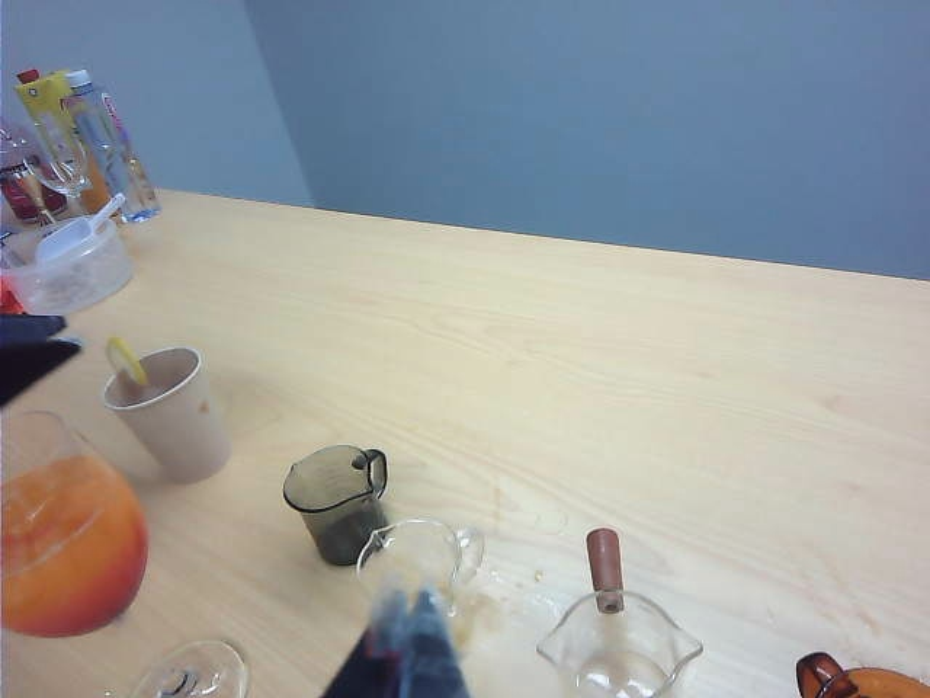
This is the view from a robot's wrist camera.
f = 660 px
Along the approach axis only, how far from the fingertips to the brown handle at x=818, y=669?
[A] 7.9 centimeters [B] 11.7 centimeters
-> B
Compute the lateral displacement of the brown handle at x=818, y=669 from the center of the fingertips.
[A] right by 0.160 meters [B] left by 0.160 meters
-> A
